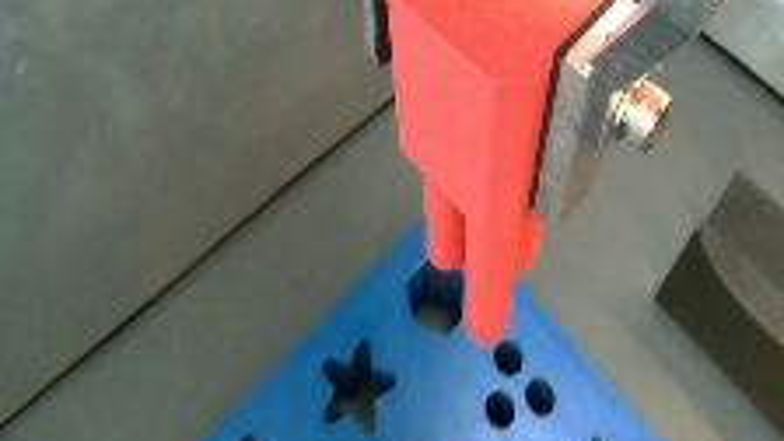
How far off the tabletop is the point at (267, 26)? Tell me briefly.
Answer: Relative to the tabletop, the height of the point at (267, 26) is 63mm.
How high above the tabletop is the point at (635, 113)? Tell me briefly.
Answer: The point at (635, 113) is 281mm above the tabletop.
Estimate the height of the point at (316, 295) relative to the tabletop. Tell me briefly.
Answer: Relative to the tabletop, the height of the point at (316, 295) is 0mm.
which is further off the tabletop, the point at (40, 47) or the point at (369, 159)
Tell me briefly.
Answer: The one that's higher is the point at (40, 47).
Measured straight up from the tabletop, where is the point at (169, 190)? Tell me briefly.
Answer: Relative to the tabletop, the height of the point at (169, 190) is 35mm.
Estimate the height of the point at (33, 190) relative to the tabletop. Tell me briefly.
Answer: The point at (33, 190) is 42mm above the tabletop.
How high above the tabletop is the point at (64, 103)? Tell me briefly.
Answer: The point at (64, 103) is 59mm above the tabletop.
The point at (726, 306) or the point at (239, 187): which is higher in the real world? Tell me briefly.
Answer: Of the point at (726, 306) and the point at (239, 187), the point at (726, 306) is higher.
